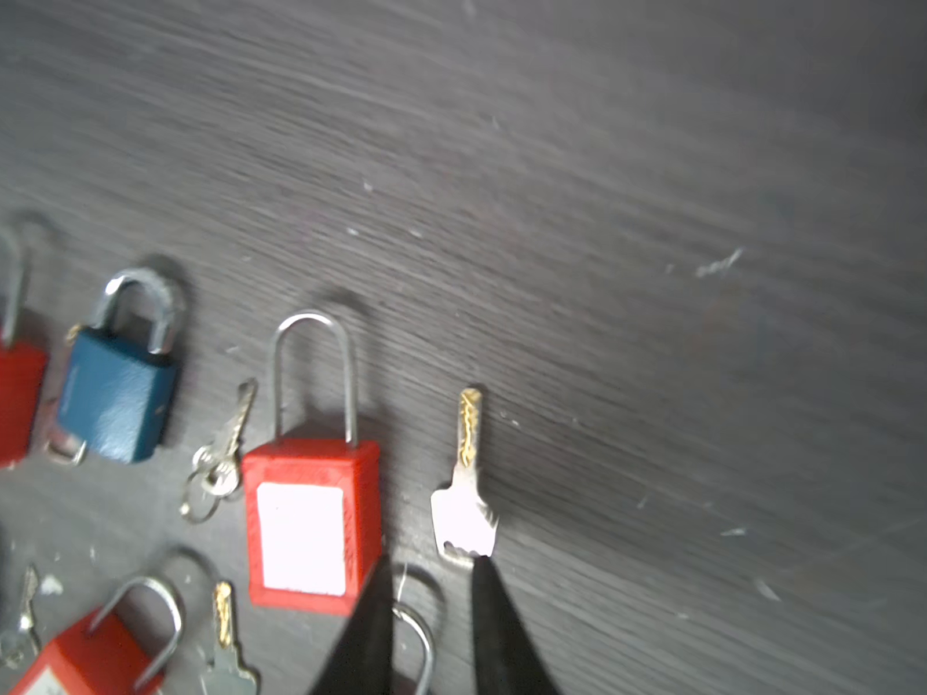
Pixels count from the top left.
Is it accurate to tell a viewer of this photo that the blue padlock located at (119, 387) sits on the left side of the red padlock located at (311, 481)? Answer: yes
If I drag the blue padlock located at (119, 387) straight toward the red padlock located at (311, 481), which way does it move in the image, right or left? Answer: right
